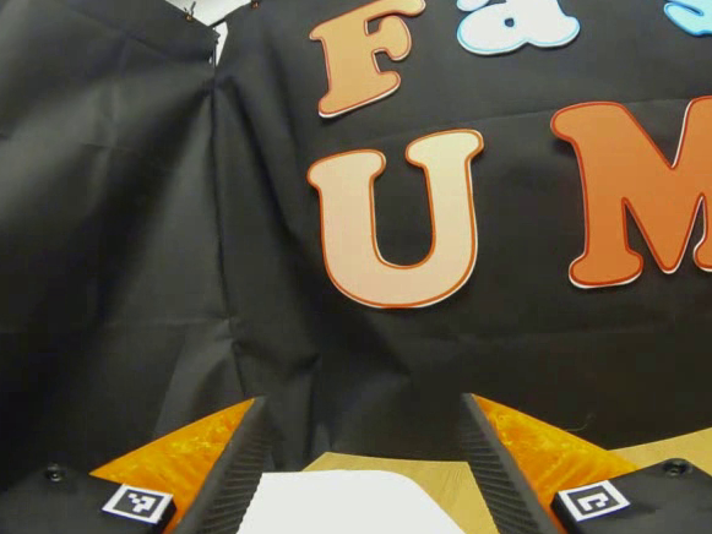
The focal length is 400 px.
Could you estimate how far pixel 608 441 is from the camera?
20.51 inches

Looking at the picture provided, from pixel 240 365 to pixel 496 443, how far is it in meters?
0.824

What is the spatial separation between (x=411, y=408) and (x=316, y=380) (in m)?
0.239

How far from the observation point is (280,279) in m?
0.846

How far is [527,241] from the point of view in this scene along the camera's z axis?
0.549 metres

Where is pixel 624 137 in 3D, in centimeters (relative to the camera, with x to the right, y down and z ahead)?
(40.5, -20.9, 45.8)

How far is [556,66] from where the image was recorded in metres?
0.516

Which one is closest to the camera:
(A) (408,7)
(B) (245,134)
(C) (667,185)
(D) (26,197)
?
(C) (667,185)

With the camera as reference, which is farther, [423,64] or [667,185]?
[423,64]

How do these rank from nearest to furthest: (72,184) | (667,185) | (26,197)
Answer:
1. (667,185)
2. (26,197)
3. (72,184)

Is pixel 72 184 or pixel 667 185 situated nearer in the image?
pixel 667 185

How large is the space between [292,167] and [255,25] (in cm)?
62.9

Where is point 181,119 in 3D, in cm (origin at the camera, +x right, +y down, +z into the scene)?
(-45.8, -42.5, 88.2)

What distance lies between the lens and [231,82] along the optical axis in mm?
955

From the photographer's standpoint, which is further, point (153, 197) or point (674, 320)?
point (153, 197)

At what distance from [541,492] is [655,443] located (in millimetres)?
698

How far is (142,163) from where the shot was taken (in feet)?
2.500

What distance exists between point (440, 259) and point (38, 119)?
84.1 centimetres

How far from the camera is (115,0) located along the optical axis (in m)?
0.696

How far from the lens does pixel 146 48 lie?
80.8 cm

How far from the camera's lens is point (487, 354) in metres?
0.599

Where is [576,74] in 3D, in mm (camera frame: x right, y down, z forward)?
(367, -352, 498)

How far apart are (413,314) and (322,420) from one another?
38.9cm
